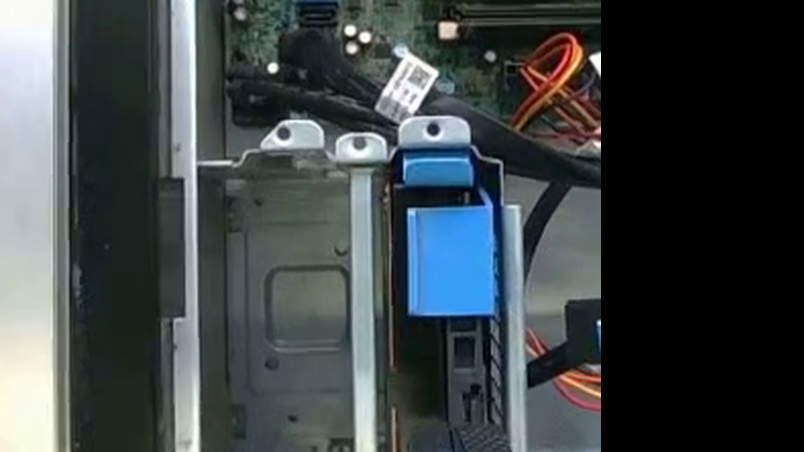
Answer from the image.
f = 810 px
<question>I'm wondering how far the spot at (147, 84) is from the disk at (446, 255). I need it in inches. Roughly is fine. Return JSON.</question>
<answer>{"estimate_in": 3}</answer>
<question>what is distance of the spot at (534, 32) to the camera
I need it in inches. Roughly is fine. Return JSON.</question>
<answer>{"estimate_in": 12}</answer>
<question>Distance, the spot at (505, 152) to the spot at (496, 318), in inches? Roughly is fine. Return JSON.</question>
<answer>{"estimate_in": 3}</answer>
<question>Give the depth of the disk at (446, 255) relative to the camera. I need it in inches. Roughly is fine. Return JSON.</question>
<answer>{"estimate_in": 8}</answer>
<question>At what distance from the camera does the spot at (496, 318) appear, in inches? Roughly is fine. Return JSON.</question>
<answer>{"estimate_in": 8}</answer>
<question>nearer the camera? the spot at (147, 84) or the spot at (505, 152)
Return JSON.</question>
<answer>{"estimate": "spot at (147, 84)"}</answer>
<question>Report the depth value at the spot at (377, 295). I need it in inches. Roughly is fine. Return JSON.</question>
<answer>{"estimate_in": 8}</answer>
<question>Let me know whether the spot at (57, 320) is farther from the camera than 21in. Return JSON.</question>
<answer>{"estimate": false}</answer>
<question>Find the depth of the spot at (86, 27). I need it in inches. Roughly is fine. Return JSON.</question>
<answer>{"estimate_in": 7}</answer>
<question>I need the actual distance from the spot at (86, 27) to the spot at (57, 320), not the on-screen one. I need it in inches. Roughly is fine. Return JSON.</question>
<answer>{"estimate_in": 8}</answer>
